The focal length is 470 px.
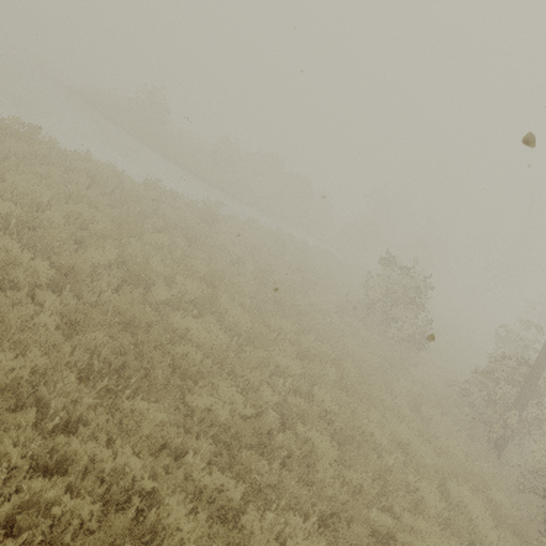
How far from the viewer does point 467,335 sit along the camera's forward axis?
29.7 m

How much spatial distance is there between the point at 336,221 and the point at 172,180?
96.7 feet

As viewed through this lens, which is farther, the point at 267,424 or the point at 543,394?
the point at 543,394

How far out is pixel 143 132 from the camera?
2566 cm

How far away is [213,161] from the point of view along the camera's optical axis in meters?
30.8

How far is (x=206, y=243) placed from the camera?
13978mm

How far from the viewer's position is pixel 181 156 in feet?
85.4

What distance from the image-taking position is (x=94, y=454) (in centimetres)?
513

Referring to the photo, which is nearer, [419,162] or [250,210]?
[250,210]

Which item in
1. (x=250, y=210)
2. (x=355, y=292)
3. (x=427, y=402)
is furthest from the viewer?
(x=250, y=210)

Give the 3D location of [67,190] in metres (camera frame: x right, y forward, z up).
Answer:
(-4.89, 10.87, 2.00)

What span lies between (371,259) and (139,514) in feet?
99.7

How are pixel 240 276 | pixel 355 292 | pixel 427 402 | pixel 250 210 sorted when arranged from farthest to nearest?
1. pixel 250 210
2. pixel 355 292
3. pixel 240 276
4. pixel 427 402

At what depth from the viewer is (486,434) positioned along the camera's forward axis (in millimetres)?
12738

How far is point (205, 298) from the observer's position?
31.3ft

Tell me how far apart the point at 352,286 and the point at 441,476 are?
11.9 metres

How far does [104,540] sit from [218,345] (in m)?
3.70

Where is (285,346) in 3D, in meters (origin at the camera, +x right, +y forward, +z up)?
(0.26, 10.19, -1.49)

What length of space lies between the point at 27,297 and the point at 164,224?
20.6 ft

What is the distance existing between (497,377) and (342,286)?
7.59 m

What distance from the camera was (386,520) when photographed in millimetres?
7087

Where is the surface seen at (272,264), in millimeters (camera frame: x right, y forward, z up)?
(-32, 16023, 360)
